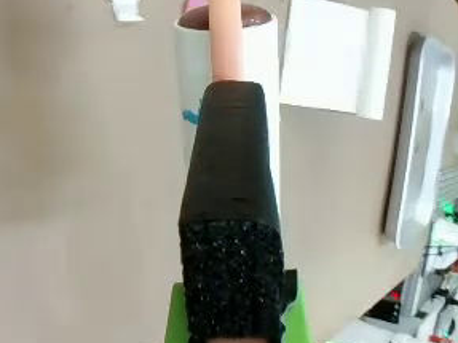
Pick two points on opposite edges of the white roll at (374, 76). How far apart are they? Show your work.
Physical size ≈ 10.8 cm
Edges: (370, 118), (383, 8)
Apparent size = √((383 − 370)² + (118 − 8)²) = 111 px
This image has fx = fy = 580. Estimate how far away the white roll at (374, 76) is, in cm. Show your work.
Distance = focal length × physical size ÷ apparent size = 580 × 10.8 ÷ 111 = 56.4 cm
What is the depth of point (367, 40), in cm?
53.7
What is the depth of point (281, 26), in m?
0.514
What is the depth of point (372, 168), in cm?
80.5
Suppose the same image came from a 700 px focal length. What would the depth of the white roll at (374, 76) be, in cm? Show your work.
Distance = focal length × physical size ÷ apparent size = 700 × 10.8 ÷ 111 = 68.1 cm
